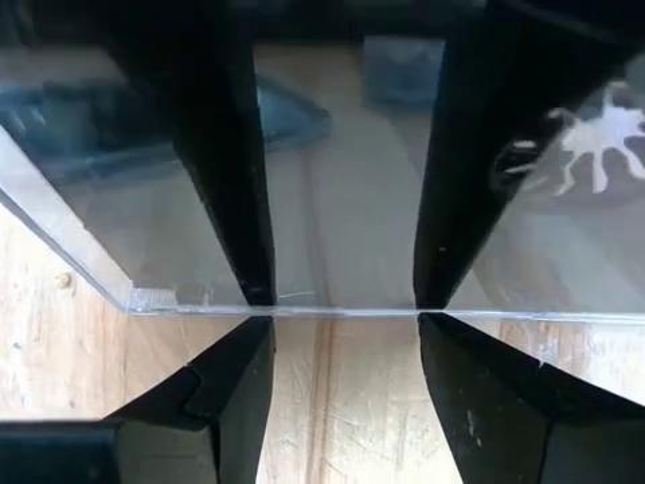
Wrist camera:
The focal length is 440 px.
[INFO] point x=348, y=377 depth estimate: 10cm.
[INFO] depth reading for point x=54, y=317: 10cm.
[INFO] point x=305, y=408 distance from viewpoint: 10cm.
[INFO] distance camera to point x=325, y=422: 10cm.
